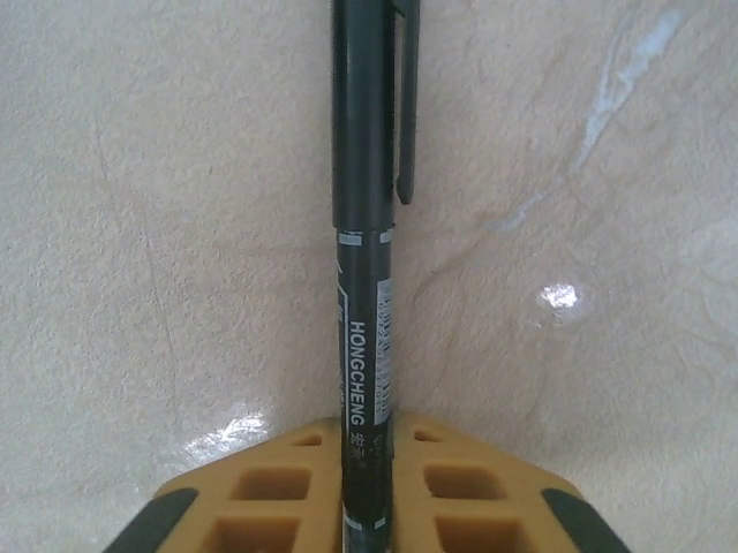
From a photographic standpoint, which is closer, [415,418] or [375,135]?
[375,135]

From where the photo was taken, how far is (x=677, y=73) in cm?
7.5

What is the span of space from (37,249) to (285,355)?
0.170 feet

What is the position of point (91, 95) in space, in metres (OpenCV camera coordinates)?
(-0.049, -0.032, 0.078)

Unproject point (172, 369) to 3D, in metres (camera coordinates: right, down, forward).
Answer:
(-0.041, 0.019, 0.091)

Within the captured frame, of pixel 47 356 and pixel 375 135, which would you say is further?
pixel 47 356

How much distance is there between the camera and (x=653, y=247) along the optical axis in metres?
0.082

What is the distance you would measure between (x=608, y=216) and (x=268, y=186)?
0.203ft

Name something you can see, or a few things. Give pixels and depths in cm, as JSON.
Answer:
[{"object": "black pen", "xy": [367, 207], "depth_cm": 6.6}]

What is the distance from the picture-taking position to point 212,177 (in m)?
0.081

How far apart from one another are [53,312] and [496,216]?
0.088 meters

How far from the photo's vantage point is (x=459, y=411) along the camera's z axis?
92 mm

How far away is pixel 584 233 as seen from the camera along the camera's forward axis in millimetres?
82

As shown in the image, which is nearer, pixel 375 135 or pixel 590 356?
pixel 375 135

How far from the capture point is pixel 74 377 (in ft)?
0.304

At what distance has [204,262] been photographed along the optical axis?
8.6cm

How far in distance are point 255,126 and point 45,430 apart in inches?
3.14

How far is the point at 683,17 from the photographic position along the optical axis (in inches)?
2.86
